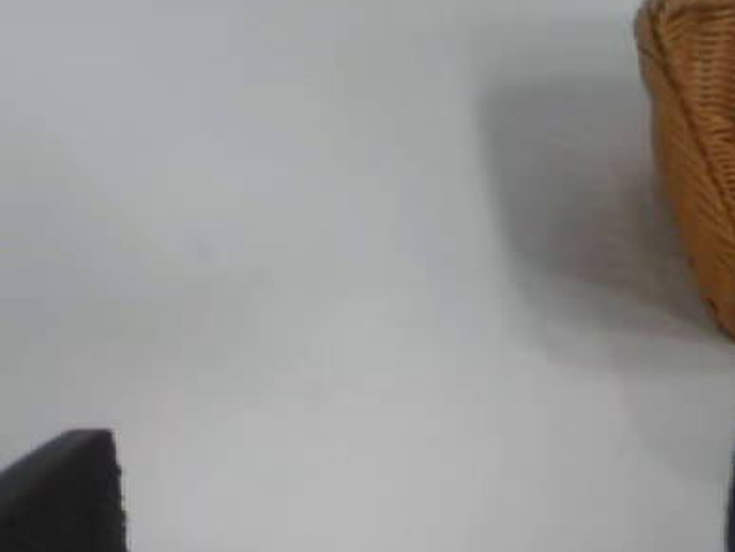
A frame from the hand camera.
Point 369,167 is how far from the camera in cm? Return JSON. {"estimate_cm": 48.4}
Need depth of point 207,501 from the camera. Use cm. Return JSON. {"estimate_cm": 35.9}
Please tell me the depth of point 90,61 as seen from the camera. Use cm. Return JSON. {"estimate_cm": 53.0}
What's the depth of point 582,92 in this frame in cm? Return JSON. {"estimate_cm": 53.2}
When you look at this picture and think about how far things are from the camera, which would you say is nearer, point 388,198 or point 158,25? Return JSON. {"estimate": "point 388,198"}
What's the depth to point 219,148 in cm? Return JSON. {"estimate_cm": 48.9}
